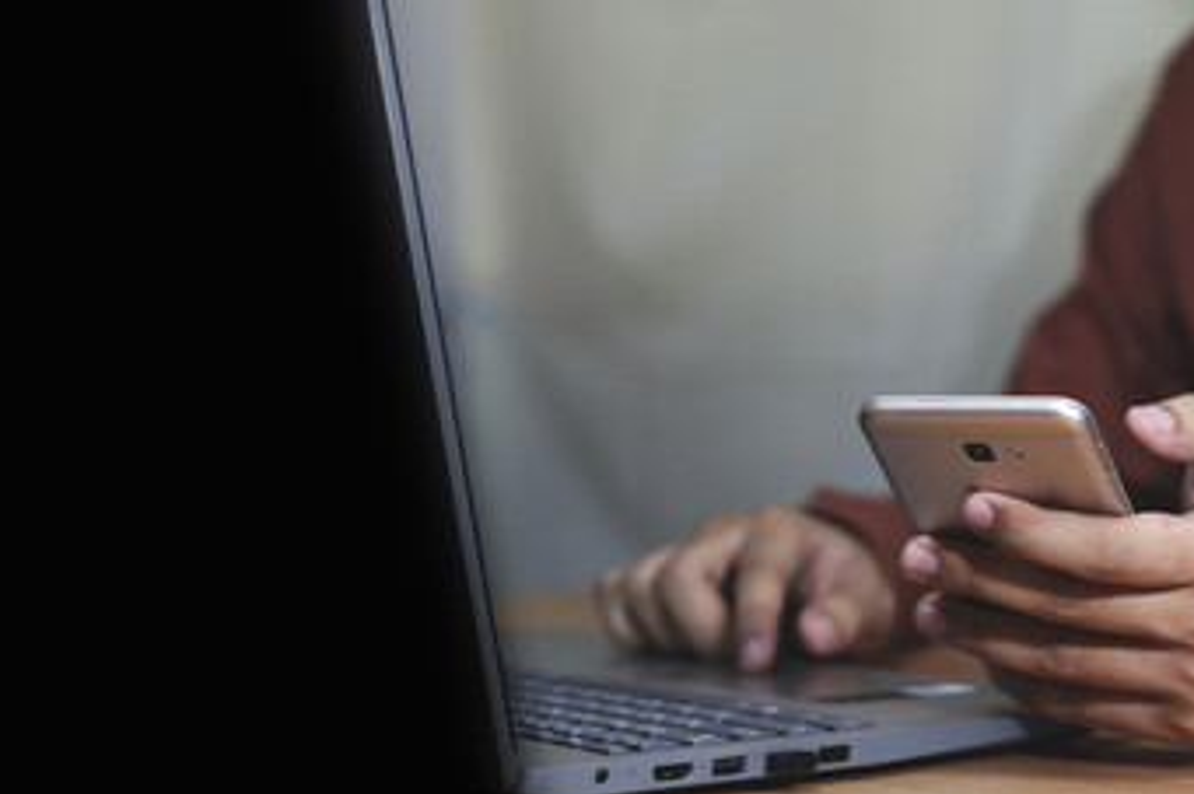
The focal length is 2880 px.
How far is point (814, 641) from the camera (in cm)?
110.0
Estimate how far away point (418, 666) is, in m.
0.772
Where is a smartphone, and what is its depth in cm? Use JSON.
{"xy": [989, 456], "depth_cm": 83.8}
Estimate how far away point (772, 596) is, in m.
1.105
